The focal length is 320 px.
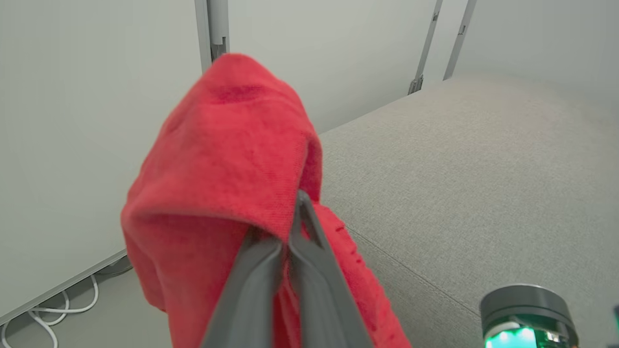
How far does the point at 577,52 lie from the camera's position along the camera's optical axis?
1087mm

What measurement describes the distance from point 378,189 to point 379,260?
11.9cm

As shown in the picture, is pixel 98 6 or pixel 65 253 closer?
pixel 98 6

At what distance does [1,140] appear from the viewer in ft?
1.475

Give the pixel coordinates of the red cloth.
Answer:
(228, 168)

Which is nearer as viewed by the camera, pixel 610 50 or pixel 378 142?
pixel 378 142

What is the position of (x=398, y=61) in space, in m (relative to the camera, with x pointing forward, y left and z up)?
(1.312, -0.365, 0.459)

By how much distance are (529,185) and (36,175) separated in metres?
0.828

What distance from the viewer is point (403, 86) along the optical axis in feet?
4.799

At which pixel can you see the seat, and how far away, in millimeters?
(494, 168), 554 millimeters

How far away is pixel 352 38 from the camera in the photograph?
101.9 cm

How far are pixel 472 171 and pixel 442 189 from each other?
0.086 metres

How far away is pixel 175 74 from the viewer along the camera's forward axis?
2.066 ft

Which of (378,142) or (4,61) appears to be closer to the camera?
(4,61)

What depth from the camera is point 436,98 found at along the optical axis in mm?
840

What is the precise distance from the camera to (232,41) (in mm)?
695

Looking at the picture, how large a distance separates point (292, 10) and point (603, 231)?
752 millimetres

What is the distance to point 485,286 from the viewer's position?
377 mm

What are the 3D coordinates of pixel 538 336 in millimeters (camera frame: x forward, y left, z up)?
(142, -104, -74)
